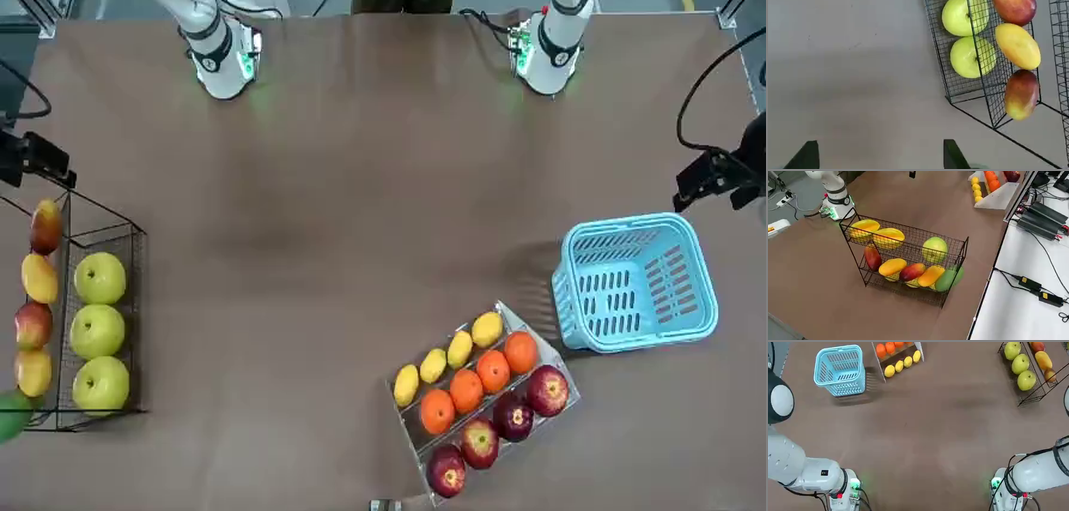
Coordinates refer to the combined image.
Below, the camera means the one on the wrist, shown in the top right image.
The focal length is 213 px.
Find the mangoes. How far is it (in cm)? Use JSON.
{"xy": [1018, 46], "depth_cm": 38.6}
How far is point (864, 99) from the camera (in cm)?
63.2
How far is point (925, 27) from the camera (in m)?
0.592
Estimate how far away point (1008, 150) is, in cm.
65.9
